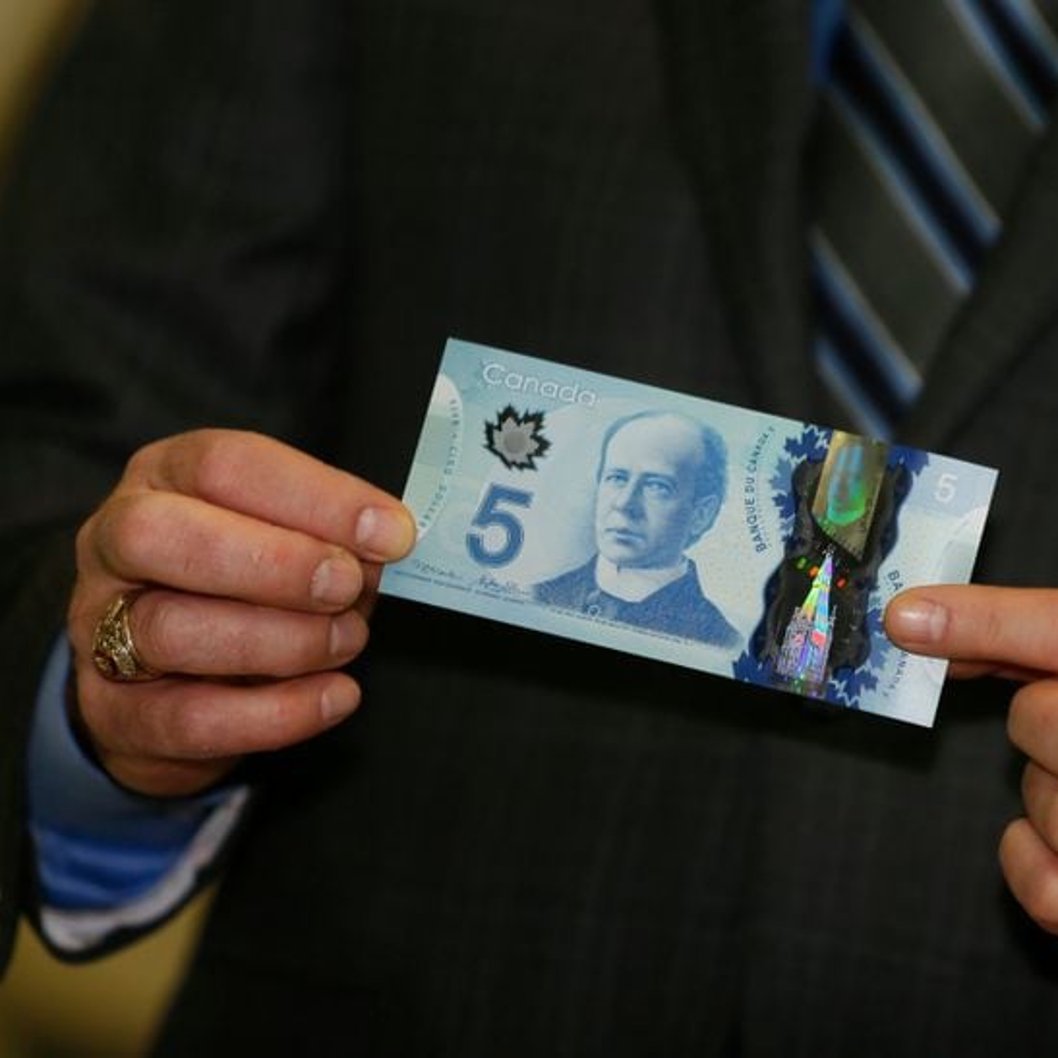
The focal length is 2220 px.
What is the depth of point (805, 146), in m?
0.669
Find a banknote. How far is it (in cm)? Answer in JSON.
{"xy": [683, 530], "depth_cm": 60.4}
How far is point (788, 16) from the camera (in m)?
0.667
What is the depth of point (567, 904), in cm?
67.9
